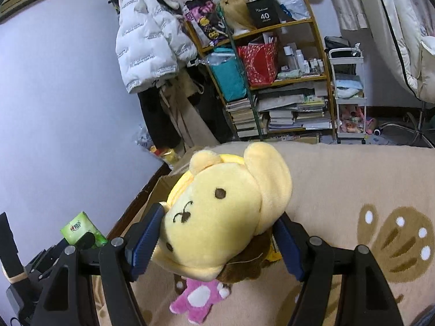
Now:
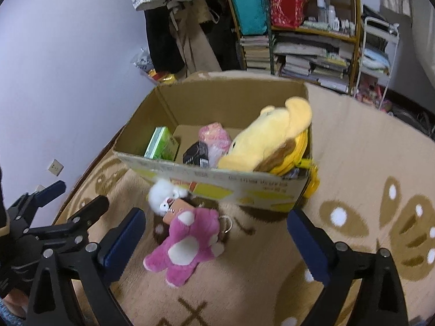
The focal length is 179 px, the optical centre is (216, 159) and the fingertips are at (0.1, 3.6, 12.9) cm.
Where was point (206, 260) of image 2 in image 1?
[217, 301]
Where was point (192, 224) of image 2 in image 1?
[203, 277]
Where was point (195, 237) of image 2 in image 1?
[206, 286]
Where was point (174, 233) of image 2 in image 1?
[190, 284]
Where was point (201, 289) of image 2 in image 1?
[217, 323]
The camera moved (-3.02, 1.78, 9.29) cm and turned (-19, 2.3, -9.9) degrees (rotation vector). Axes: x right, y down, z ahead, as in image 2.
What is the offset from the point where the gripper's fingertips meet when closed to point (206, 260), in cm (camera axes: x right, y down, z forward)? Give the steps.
In image 1: (217, 301)
Lens distortion: too large to triangulate
Estimated depth: about 20.3 cm
Right of the camera: about -1.3 cm
Down from the camera: about 13.0 cm
Offset = (right, down, depth) - fingertips = (-1.3, 13.0, 20.3) - (0.1, 3.6, 12.9) = (-1.4, 9.4, 7.4) cm
If I closed now, would that point be between the fingertips? no
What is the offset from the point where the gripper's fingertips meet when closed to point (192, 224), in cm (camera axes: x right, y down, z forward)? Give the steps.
In image 1: (203, 277)
Lens distortion: too large to triangulate
Estimated depth: about 20.6 cm
Right of the camera: about -3.0 cm
Down from the camera: about 7.9 cm
Offset = (right, down, depth) - fingertips = (-3.0, 7.9, 20.6) - (0.1, 3.6, 12.9) = (-3.1, 4.3, 7.7) cm
If I closed now, would that point be between the fingertips? no
